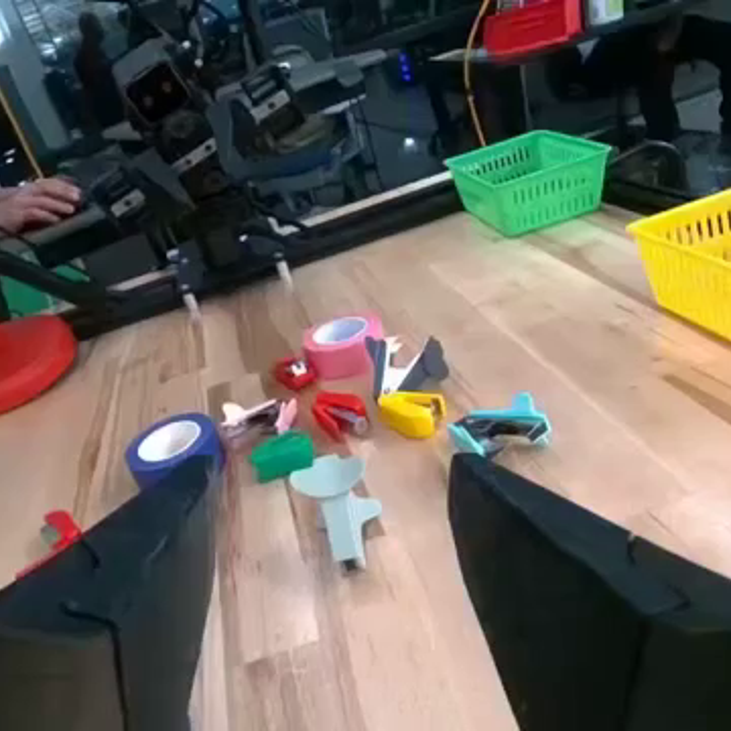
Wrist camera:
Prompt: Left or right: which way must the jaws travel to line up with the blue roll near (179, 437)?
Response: That's left.

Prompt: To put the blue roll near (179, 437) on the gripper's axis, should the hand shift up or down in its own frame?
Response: Shift down.

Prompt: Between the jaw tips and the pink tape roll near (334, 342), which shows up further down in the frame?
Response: In the frame, the jaw tips appear further down.

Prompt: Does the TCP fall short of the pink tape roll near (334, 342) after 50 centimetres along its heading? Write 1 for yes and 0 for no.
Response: 0

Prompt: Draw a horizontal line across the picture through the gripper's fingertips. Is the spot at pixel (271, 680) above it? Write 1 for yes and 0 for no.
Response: 0.

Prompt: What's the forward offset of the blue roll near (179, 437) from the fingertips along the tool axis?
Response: Roughly 29.3 centimetres.

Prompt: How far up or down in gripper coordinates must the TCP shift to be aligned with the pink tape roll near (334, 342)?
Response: It's 10.3 centimetres down in the gripper's frame.

